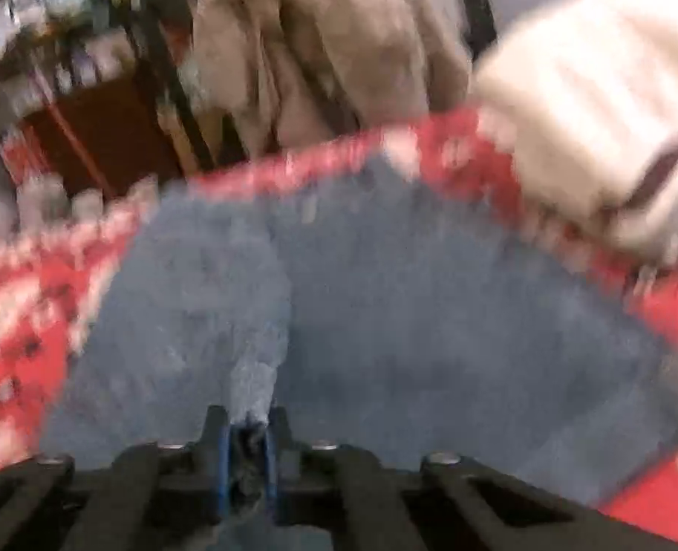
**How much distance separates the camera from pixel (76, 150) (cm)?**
172.0 cm

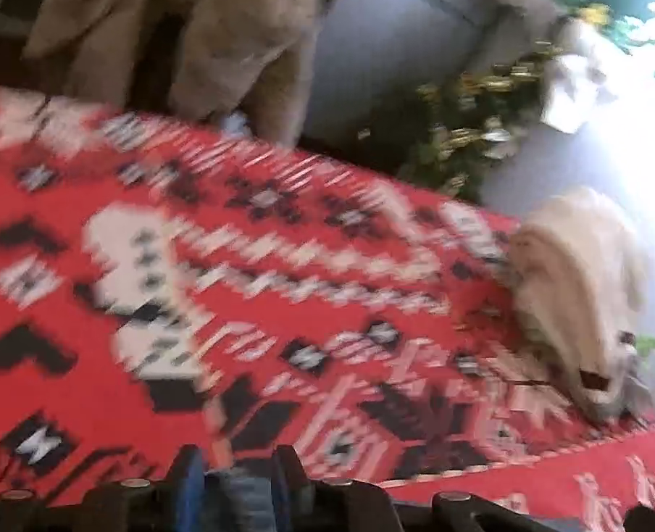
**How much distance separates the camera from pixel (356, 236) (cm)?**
41.5 cm

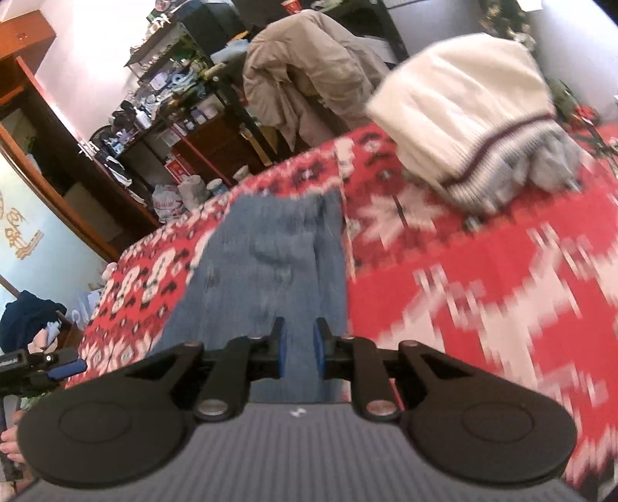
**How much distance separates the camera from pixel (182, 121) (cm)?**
165.5 cm

